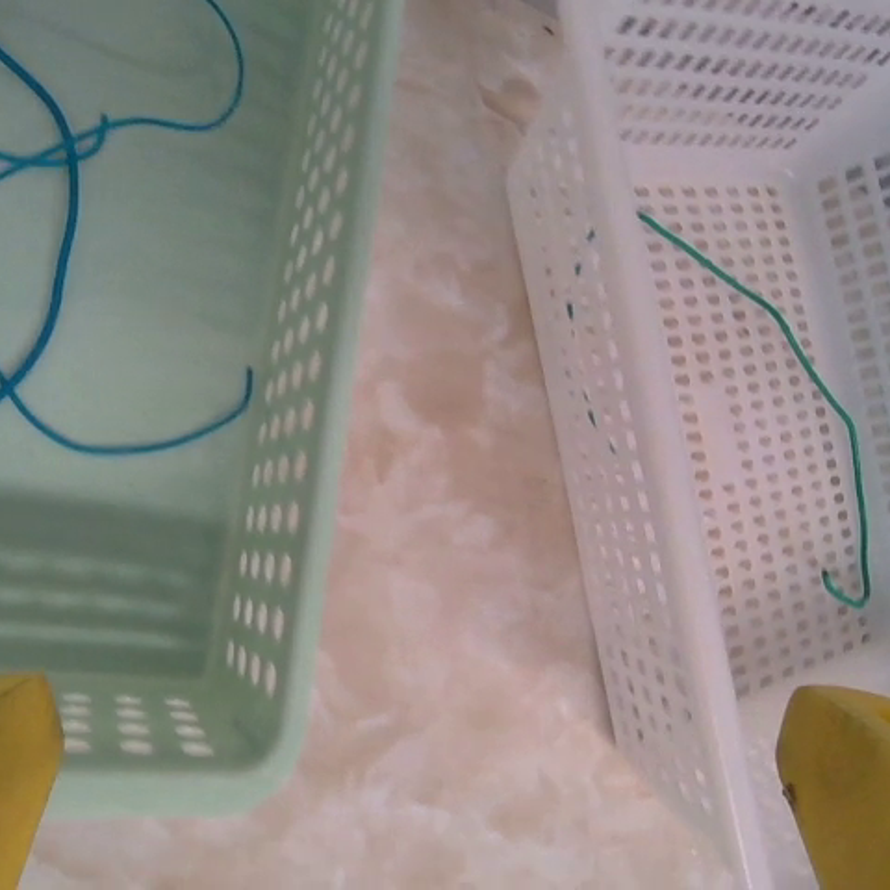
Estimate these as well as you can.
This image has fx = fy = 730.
With the white basket at <612, 559> as the destination, does the pale green basket at <306, 559> travel closer to the camera or farther from the camera?
farther
In the photo, is the pale green basket at <306, 559> right or left of the white basket at <612, 559>?
left
